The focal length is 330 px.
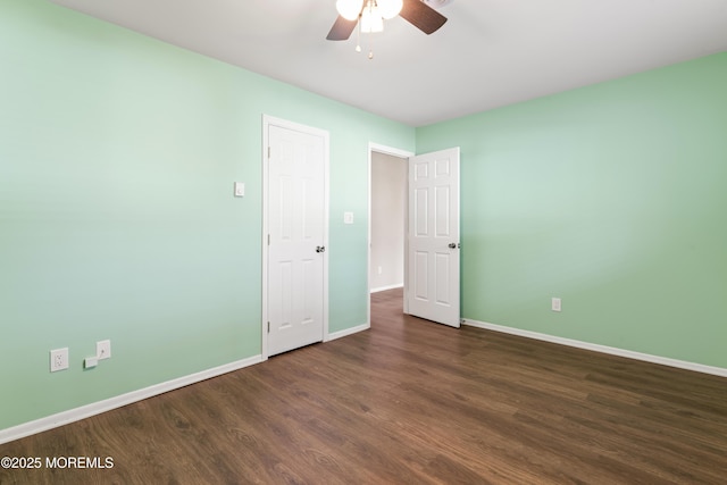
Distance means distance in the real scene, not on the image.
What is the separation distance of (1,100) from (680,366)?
16.6 ft

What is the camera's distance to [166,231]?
7.83 ft

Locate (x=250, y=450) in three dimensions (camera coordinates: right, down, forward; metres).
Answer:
(-0.60, 1.10, 1.74)

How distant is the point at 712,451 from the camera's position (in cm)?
171

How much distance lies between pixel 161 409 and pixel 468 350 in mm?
2551

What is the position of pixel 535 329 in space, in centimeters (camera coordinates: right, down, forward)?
(184, 94, 352)

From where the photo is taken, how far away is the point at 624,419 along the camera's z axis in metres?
2.01

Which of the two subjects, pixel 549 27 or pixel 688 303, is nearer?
pixel 549 27

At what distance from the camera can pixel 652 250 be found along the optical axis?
2855 millimetres

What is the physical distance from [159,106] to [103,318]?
150cm

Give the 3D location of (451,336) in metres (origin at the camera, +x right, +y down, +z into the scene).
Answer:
(0.96, 1.03, 3.59)

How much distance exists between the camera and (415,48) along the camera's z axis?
245 cm

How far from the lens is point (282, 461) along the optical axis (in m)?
1.66

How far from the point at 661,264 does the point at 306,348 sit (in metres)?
3.27

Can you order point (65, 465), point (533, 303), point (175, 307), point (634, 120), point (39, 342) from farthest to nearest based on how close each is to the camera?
1. point (533, 303)
2. point (634, 120)
3. point (175, 307)
4. point (39, 342)
5. point (65, 465)

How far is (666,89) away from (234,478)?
416 cm

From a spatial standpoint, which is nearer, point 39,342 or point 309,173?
point 39,342

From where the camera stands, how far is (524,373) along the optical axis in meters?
2.67

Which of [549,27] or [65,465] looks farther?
[549,27]

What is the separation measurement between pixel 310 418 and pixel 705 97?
151 inches

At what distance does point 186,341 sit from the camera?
249cm

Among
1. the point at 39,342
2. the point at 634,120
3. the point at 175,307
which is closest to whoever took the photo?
the point at 39,342

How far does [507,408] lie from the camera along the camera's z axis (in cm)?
214
